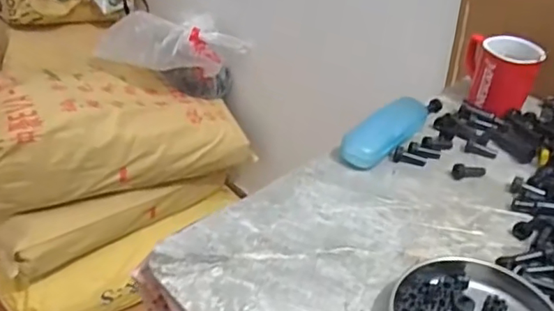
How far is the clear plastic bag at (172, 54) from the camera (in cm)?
124.6
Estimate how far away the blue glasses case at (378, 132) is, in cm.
66.3
